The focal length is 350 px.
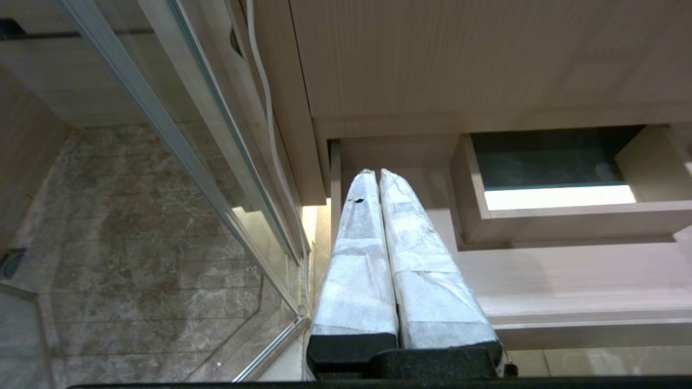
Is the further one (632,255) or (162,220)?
(162,220)

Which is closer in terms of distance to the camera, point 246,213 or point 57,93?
point 246,213

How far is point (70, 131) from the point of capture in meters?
0.996

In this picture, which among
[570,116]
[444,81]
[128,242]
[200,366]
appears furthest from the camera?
[128,242]

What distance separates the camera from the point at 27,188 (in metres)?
0.876

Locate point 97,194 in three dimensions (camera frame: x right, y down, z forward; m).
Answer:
(-0.644, 0.003, 0.891)

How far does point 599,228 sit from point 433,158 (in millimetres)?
290

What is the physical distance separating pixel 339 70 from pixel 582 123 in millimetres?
418

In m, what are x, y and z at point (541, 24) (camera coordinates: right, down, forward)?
(0.227, -0.198, 0.407)

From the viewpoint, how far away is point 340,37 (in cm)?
41.0

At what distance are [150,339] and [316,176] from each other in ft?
1.603

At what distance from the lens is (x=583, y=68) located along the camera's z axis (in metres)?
0.469

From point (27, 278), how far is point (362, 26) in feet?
3.010

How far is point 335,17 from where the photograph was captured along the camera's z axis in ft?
1.268

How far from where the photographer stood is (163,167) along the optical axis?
0.931 meters

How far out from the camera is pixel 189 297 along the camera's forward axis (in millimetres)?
758

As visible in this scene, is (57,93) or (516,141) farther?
(57,93)

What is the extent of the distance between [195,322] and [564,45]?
0.805m

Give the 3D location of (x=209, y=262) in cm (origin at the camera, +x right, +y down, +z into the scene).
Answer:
(-31.8, 15.8, 80.2)

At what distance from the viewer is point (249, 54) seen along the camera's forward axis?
0.385 m

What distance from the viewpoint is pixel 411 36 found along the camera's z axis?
413mm

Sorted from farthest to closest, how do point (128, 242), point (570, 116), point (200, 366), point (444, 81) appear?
1. point (128, 242)
2. point (200, 366)
3. point (570, 116)
4. point (444, 81)

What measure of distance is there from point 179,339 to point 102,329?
0.555 ft
